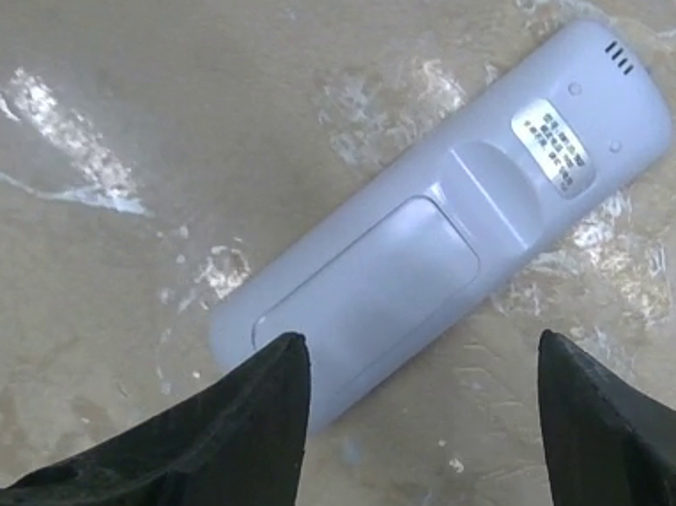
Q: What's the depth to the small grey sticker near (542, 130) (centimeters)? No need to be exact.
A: From the viewpoint of this photo, the small grey sticker near (542, 130) is 18 centimeters away.
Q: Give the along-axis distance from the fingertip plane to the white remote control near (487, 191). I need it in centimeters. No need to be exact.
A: The remaining forward travel before the fingers are even with the white remote control near (487, 191) is 5 centimeters.
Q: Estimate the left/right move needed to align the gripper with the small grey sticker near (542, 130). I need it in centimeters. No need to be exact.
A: The side offset from the fingertips to the small grey sticker near (542, 130) works out to 3 centimeters right.
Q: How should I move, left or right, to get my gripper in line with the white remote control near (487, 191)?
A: To grasp the white remote control near (487, 191), the jaws have to slide right.
